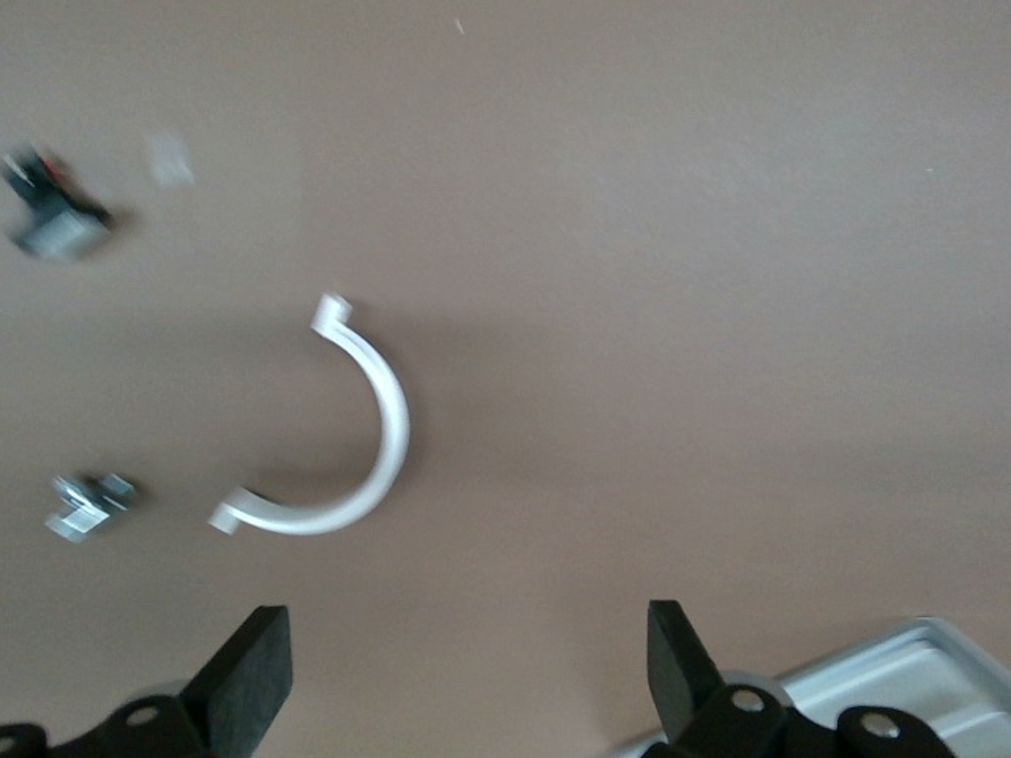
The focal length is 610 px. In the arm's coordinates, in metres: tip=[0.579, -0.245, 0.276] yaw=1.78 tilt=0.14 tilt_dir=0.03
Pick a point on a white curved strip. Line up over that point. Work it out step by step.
White curved strip: pixel (244, 506)
Spot straight below the gripper: (506, 382)
Gap right in the image ≈ -0.194 m
Gap up in the image ≈ -0.086 m
Image right, in the arm's axes = (cos(yaw), sin(yaw)) = (cos(1.78), sin(1.78)) = (-0.208, 0.978)
Image up, in the arm's axes = (-sin(yaw), cos(yaw)) = (-0.978, -0.208)
Move = gap right × image right + gap up × image up = -0.194 × (-0.208, 0.978) + (-0.086) × (-0.978, -0.208) = (0.124, -0.172) m
Goal = tip + move = (0.579, -0.245) + (0.124, -0.172) = (0.703, -0.417) m
Length of the move = √(0.124² + (-0.172)²) = 0.212 m
Lined up already (within 0.02 m)? 0.212 ≥ 0.02, so no
